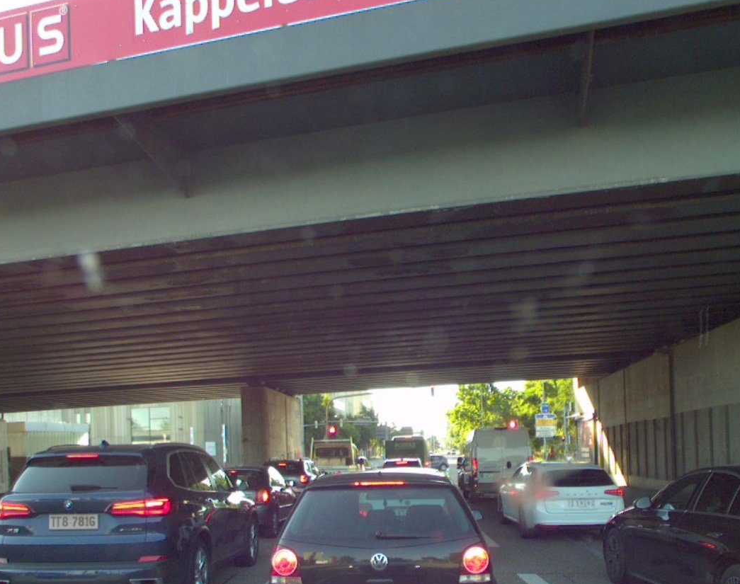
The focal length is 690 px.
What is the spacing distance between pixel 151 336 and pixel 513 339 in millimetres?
10996

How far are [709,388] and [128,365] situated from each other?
60.9ft

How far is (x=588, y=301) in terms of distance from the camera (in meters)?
16.9

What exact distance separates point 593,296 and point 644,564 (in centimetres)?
1044

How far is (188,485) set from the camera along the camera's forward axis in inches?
251

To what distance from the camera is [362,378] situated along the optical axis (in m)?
32.0

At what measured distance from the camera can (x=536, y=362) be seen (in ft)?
93.1

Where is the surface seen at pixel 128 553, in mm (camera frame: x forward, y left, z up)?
(5982, 2252, -2361)

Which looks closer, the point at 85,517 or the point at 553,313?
the point at 85,517

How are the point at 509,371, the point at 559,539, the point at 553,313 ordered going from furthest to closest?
1. the point at 509,371
2. the point at 553,313
3. the point at 559,539

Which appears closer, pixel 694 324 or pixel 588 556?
pixel 588 556

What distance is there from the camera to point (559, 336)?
21871 millimetres

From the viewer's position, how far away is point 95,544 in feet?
19.8

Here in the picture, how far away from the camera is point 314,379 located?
3149 centimetres

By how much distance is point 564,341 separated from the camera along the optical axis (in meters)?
23.0

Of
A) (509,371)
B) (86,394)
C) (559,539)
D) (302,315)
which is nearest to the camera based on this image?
(559,539)

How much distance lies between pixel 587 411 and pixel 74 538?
28921 millimetres

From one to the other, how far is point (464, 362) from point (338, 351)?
7.69m

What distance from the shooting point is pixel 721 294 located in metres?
17.1

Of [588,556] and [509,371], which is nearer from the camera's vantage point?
[588,556]

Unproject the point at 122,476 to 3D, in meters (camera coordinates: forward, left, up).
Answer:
(6.33, 2.37, -1.72)

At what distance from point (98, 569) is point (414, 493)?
128 inches

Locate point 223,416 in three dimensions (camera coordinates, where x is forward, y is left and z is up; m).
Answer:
(74.06, 16.14, -13.43)
